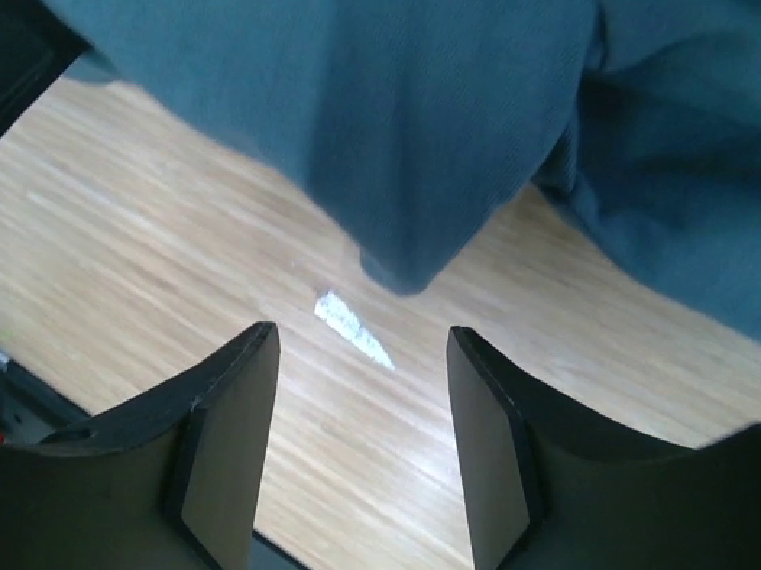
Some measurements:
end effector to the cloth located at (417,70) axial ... 0.010 m
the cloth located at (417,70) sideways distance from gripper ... 0.011 m right
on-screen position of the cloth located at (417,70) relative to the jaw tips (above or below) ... above
